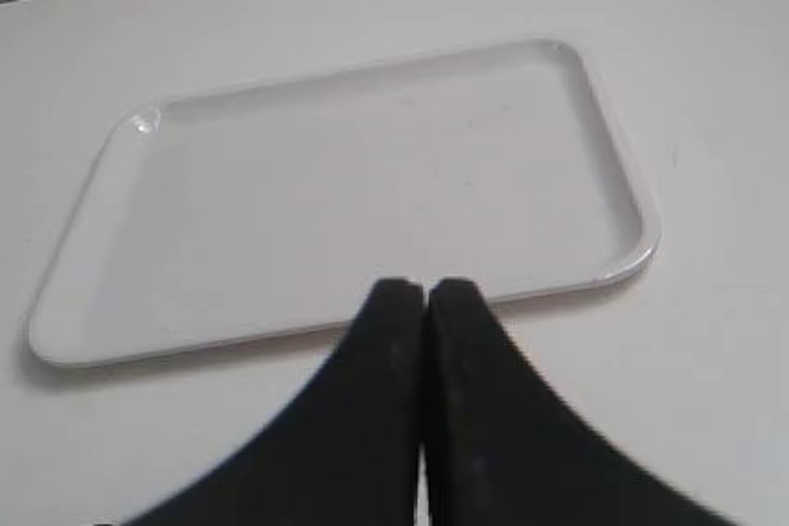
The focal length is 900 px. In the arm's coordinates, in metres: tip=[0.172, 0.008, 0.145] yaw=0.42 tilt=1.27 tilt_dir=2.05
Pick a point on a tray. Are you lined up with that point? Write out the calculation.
Tray: at (361, 194)
Spot straight below the gripper: below the picture
Gap right in the picture: about -0.055 m
Gap up in the picture: about 0.256 m
Picture right, in the arm's axes = (cos(yaw), sin(yaw)) = (cos(0.42), sin(0.42)) = (0.913, 0.408)
Picture up, in the arm's axes = (-sin(yaw), cos(yaw)) = (-0.408, 0.913)
Move = gap right * picture right + gap up * picture up = -0.055 * (0.913, 0.408) + 0.256 * (-0.408, 0.913) = (-0.155, 0.211) m
Target = tip + move = (0.172, 0.008) + (-0.155, 0.211) = (0.017, 0.219) m
Length of the move = sqrt((-0.155)^2 + 0.211^2) = 0.262 m
Lined up (within 0.02 m)? 0.262 >= 0.02, so no
